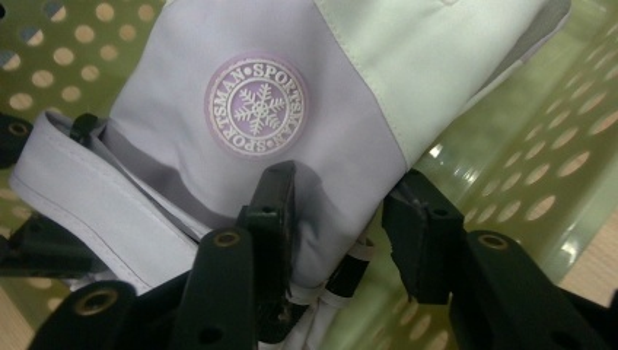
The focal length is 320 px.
* **width of the round snowflake badge in scene:** 0.03 meters
